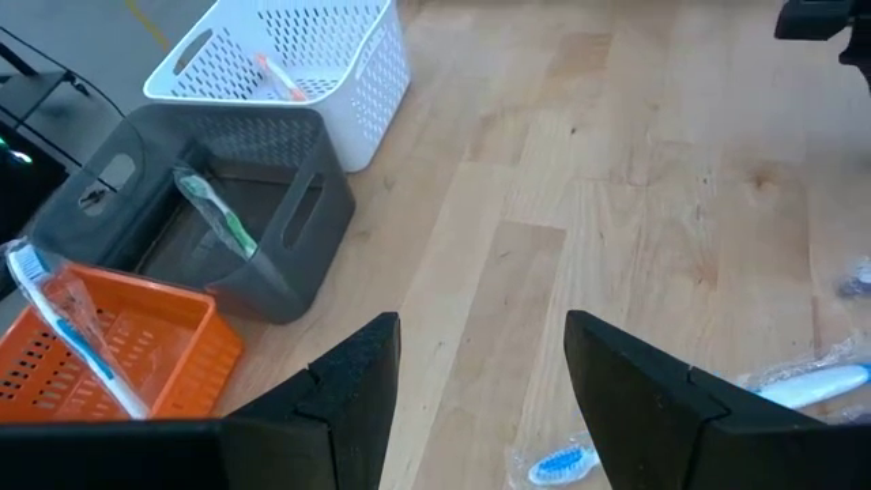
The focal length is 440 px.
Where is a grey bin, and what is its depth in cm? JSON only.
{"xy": [293, 259], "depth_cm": 28.4}
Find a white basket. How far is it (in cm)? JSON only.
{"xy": [369, 61], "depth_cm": 33.6}
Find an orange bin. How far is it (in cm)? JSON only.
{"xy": [206, 346], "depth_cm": 26.8}
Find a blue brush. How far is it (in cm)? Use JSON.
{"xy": [61, 334], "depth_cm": 28.9}
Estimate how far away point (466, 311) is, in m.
0.29
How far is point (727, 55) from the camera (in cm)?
35.1
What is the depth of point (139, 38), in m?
2.57
